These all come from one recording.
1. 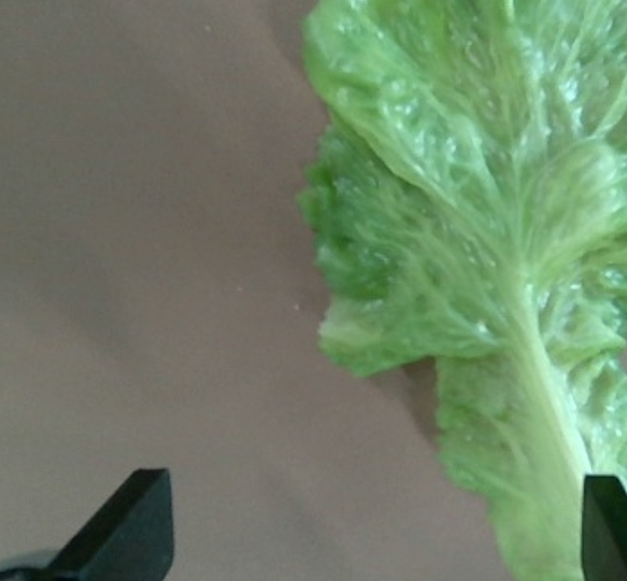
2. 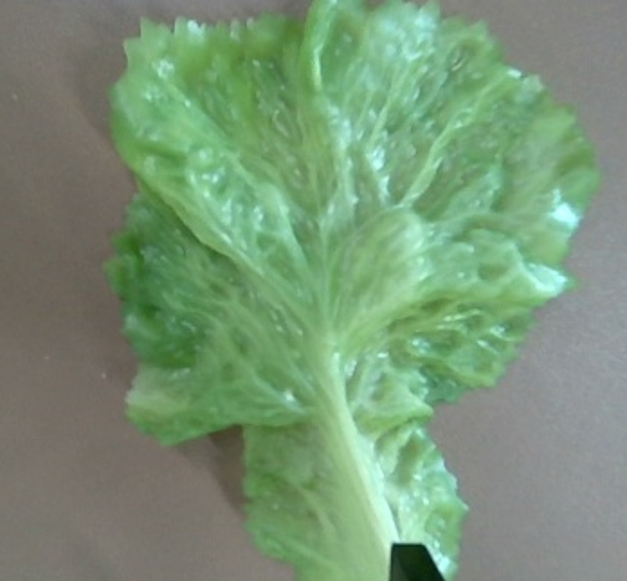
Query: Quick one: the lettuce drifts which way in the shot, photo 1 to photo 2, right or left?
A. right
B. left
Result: B
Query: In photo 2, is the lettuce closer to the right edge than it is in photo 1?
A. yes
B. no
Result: B
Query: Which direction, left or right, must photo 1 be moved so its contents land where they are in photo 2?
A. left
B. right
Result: A
